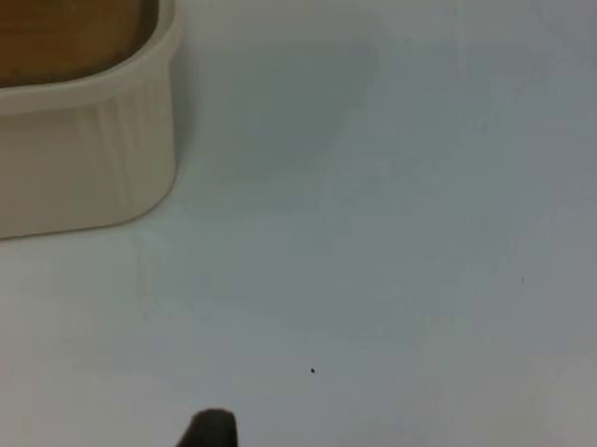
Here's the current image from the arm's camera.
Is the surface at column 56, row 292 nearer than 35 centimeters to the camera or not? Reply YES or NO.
NO
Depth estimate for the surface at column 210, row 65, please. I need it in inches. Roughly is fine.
Roughly 26 inches.
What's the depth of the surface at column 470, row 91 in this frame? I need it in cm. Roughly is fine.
It's 63 centimeters away.
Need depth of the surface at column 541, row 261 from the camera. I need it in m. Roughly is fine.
Estimated at 0.51 meters.
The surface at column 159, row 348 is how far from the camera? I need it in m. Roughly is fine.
0.45 meters from the camera.
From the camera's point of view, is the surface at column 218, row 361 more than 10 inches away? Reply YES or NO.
YES
